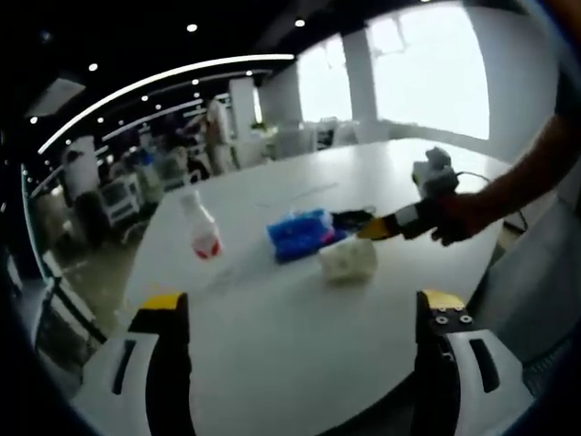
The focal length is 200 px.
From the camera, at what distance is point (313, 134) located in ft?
6.148

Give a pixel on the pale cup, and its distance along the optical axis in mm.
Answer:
(348, 259), 285 mm

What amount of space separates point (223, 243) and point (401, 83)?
2.831m

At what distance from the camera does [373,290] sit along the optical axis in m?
0.278

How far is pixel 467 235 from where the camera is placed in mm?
194

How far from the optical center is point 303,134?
190.0 centimetres

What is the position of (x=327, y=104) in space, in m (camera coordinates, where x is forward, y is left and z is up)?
(3.302, -0.695, 2.217)

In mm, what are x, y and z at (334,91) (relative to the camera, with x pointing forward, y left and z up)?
(2978, -785, 2323)

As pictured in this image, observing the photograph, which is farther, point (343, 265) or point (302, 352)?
point (343, 265)

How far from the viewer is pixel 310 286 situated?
0.312 m

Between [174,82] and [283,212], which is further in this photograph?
[174,82]

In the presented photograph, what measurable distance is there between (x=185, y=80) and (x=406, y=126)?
495.1cm

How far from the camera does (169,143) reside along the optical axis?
2455mm

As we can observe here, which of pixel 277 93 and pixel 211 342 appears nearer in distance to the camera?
pixel 211 342

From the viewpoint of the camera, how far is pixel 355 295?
27.9cm

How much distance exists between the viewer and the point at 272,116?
17.315ft

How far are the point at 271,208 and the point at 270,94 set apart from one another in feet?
18.731

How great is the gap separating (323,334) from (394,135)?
2.877m
